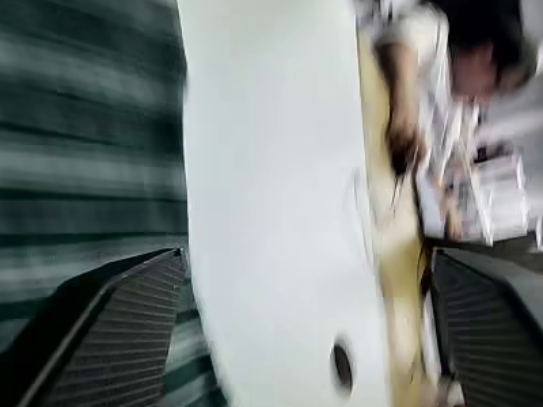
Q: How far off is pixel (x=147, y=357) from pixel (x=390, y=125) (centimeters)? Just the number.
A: 76.2
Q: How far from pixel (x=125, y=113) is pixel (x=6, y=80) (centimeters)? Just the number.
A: 5.3
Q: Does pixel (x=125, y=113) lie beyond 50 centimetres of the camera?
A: No
